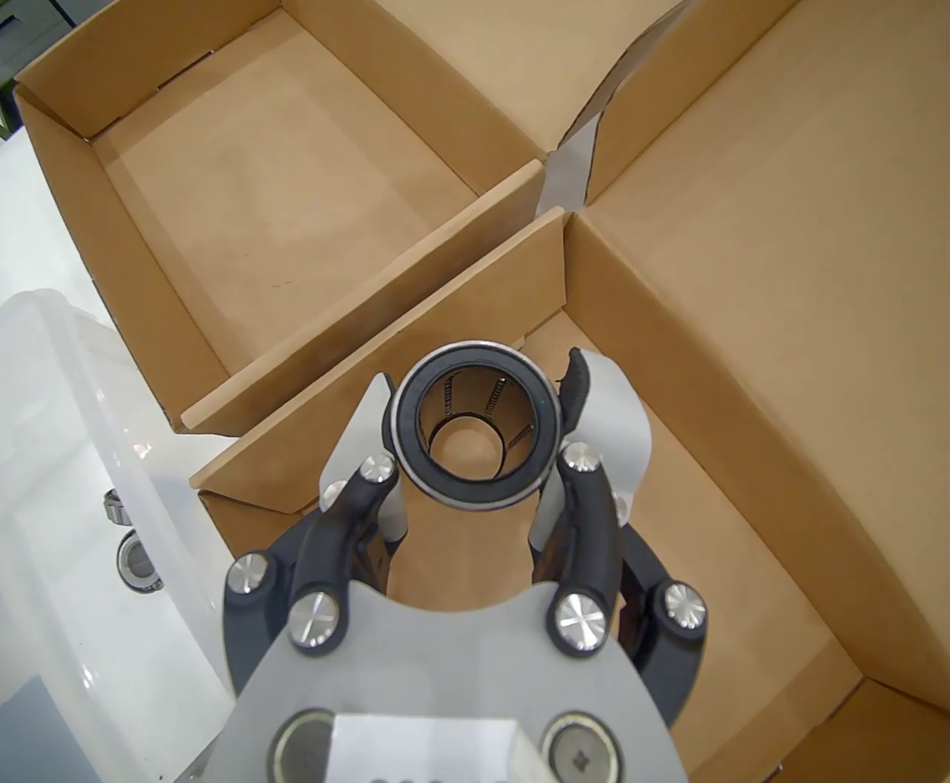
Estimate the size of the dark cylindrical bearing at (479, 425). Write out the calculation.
True size ≈ 4.8 cm
Opposite edges: (390, 425), (560, 425)
Size in the image = 560 - 390 = 170 px
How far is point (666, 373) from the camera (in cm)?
17.2
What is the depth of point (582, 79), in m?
0.167
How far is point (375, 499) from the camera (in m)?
0.082
